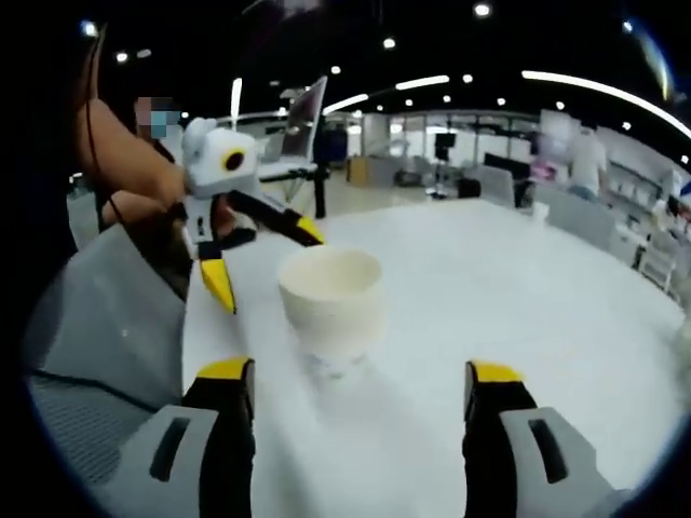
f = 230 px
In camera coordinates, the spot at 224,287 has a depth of 17.2 cm.
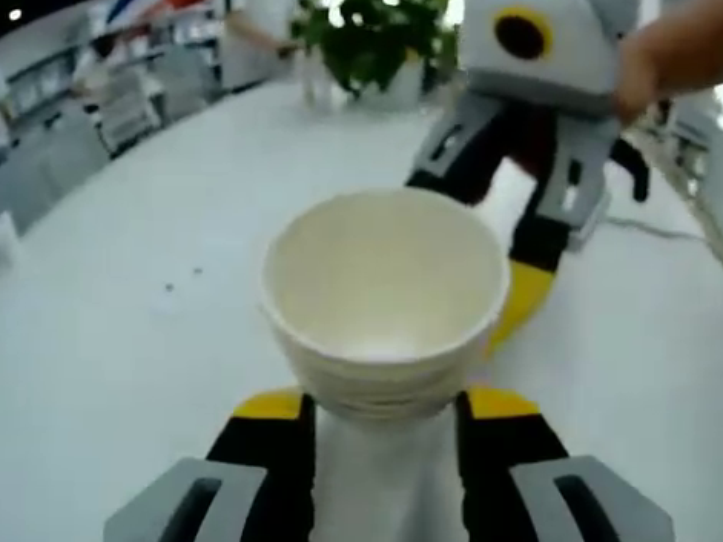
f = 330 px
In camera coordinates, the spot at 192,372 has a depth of 21.0 cm.
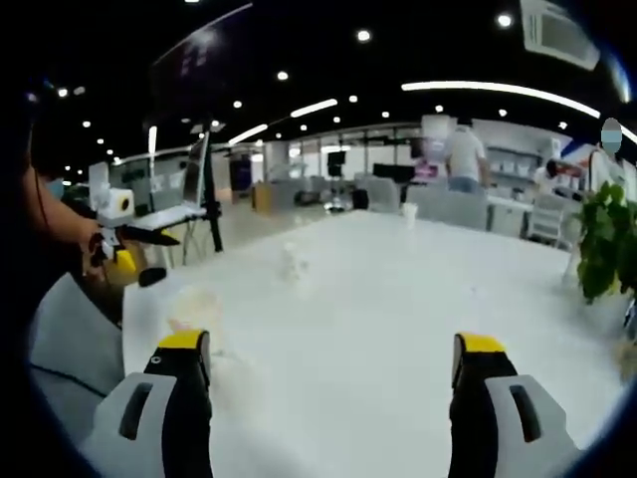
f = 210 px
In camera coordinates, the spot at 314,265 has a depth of 54.1 cm.
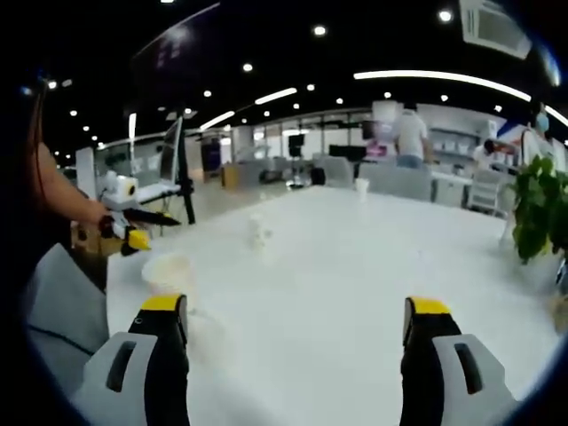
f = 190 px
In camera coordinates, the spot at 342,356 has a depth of 17.8 cm.
